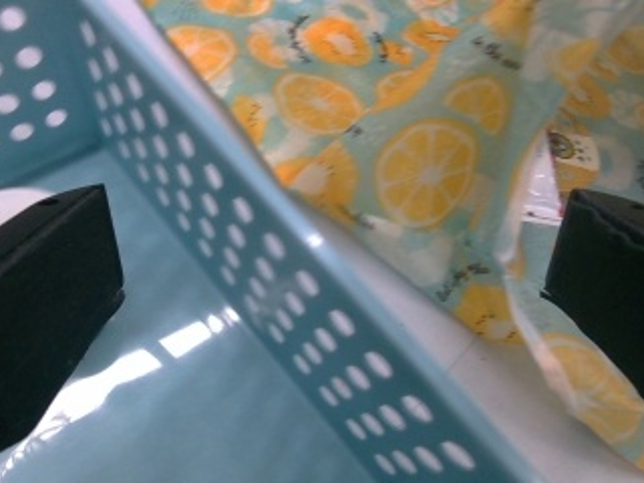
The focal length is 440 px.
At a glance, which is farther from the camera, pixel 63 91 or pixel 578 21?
pixel 63 91

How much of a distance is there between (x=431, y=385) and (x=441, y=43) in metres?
0.271

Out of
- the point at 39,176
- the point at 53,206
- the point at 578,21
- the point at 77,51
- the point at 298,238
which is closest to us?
the point at 53,206

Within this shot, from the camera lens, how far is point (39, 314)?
0.063 metres

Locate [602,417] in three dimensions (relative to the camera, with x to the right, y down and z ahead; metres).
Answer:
(0.109, 0.069, 0.174)

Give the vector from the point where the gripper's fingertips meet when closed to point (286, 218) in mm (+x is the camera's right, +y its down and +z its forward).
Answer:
(-10, -2, 11)

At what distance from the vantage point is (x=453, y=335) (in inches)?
8.15

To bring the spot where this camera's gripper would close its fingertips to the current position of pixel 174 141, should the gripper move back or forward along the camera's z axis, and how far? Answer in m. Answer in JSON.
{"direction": "forward", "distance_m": 0.036}

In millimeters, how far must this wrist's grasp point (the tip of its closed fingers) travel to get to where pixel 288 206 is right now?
17

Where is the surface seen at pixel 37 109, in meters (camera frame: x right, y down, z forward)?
(-0.119, -0.055, 0.177)

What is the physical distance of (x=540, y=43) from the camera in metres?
0.147

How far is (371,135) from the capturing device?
0.194 metres

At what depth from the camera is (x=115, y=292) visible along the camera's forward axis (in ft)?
0.259

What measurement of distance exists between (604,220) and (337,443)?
0.440 feet

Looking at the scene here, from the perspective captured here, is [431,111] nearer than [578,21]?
No

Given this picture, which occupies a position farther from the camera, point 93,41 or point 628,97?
point 628,97

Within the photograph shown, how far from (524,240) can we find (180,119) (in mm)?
193

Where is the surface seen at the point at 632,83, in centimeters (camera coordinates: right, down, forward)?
(23.5, -11.9, 33.8)

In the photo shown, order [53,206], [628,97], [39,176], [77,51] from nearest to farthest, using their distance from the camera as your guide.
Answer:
[53,206] → [77,51] → [39,176] → [628,97]

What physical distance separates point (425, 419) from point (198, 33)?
237 millimetres

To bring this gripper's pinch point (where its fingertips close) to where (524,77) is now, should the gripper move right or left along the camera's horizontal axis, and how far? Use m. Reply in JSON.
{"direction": "right", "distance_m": 0.070}

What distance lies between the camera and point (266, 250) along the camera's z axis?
13.5cm

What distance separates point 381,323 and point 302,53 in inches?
8.25

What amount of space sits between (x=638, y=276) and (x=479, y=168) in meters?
0.136

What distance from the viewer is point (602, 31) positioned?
14.2cm

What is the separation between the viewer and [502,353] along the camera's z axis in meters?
0.208

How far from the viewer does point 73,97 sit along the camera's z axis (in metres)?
0.184
